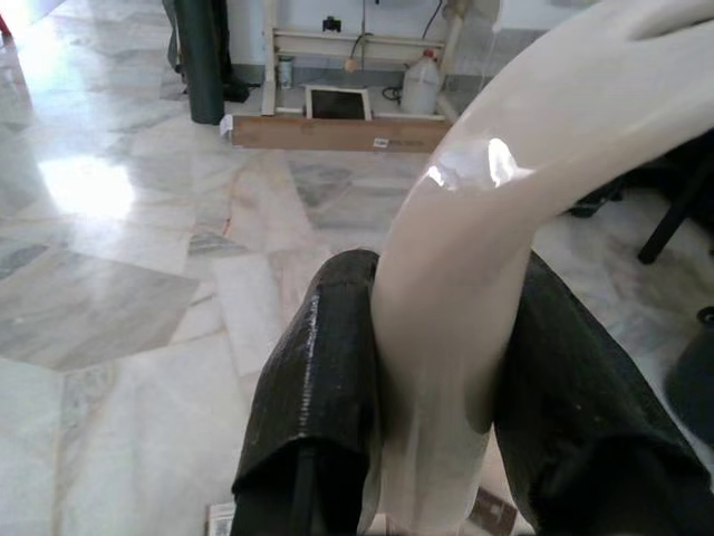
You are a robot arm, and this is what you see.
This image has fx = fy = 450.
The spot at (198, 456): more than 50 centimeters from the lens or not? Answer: Yes
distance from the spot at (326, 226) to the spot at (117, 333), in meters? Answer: About 0.587 meters, straight-line.
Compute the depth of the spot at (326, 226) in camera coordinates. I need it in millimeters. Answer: About 1276 millimeters.
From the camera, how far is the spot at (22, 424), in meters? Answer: Estimated at 0.795 meters.
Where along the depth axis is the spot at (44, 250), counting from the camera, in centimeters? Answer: Approximately 110.5 centimeters.
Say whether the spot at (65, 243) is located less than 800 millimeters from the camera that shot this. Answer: No
